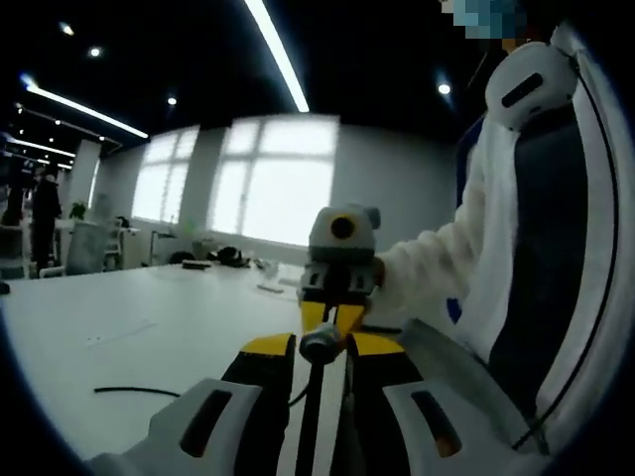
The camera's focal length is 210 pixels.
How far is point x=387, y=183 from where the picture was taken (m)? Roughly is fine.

2.4 metres

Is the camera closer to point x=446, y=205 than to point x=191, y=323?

no

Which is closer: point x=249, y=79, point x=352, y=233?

point x=352, y=233

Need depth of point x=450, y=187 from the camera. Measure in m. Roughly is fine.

2.2 metres

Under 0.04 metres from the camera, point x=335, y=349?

no

